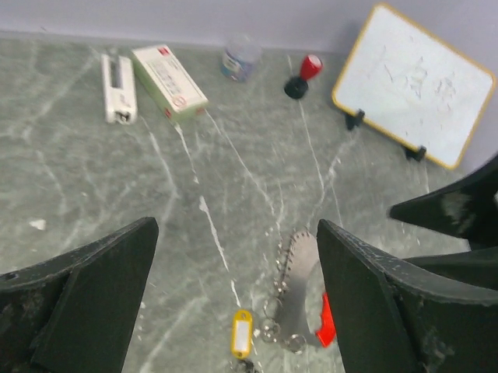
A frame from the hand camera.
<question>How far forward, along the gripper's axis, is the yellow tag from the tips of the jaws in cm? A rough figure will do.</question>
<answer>3</answer>
